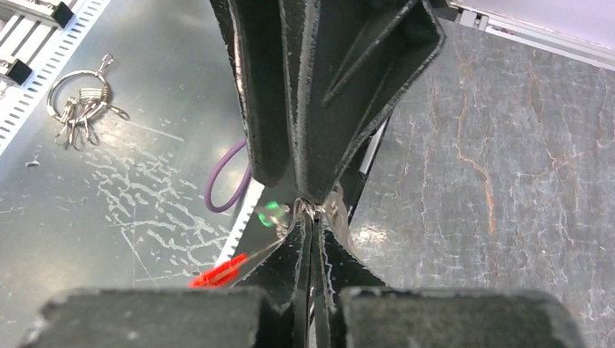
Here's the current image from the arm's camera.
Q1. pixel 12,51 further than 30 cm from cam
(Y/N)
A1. Y.

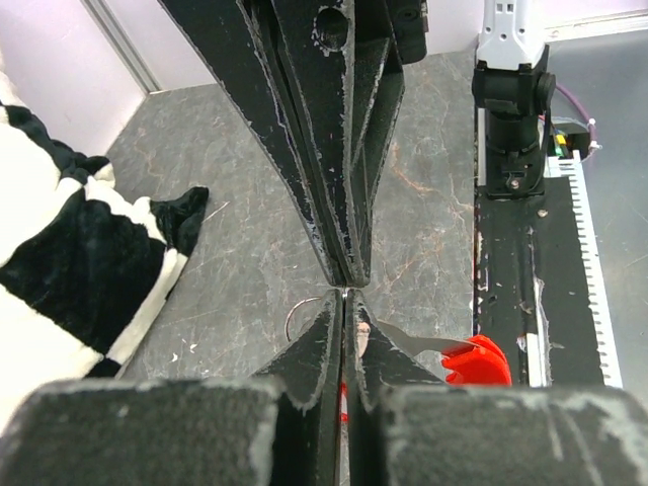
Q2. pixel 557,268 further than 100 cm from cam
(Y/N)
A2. N.

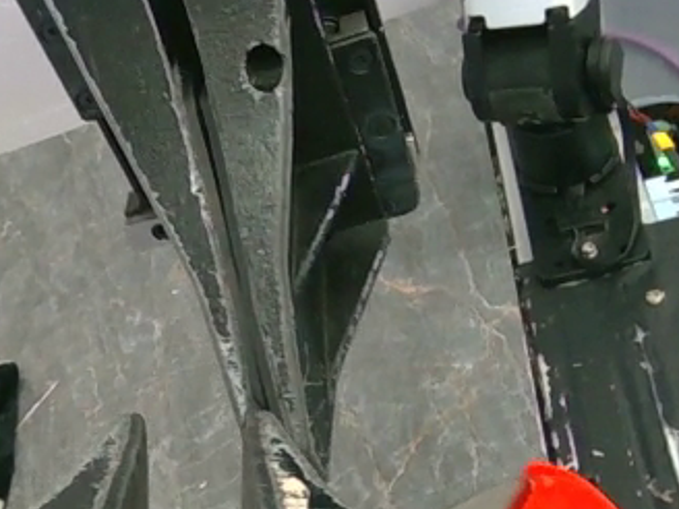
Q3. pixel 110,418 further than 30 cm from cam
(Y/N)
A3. Y.

